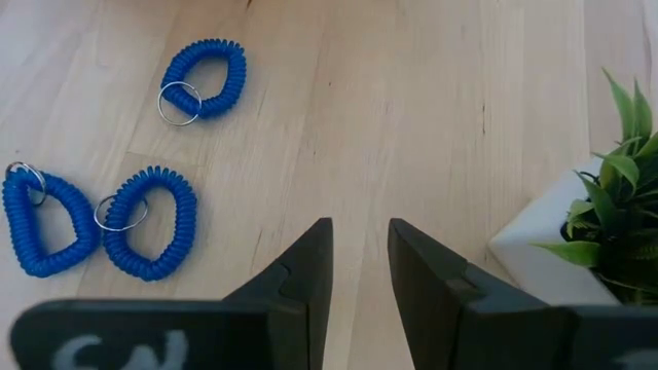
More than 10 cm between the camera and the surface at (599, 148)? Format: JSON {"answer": true}
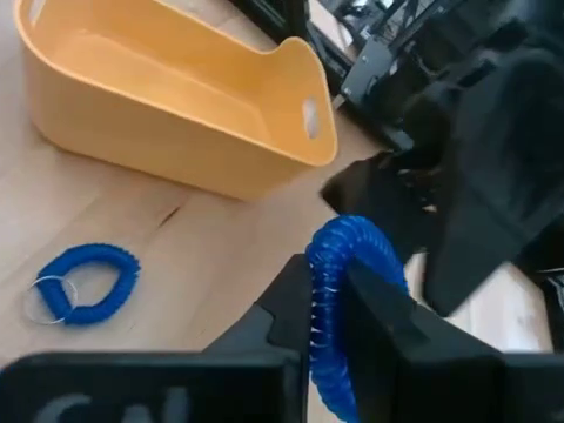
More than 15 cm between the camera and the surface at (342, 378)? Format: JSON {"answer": false}
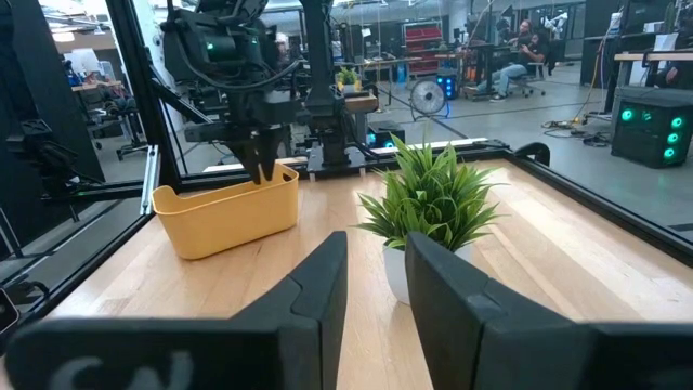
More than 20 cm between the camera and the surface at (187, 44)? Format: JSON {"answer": true}
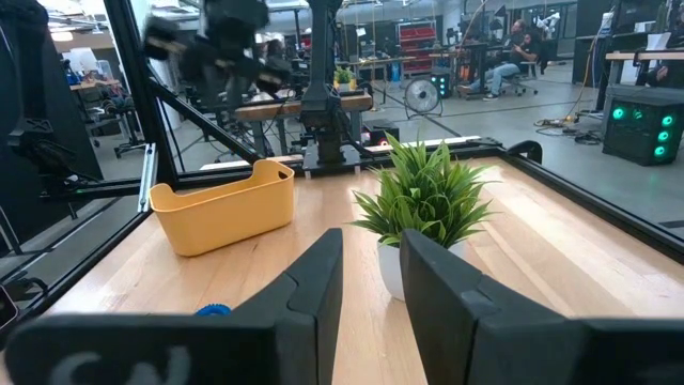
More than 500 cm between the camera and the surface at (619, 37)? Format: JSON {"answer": false}
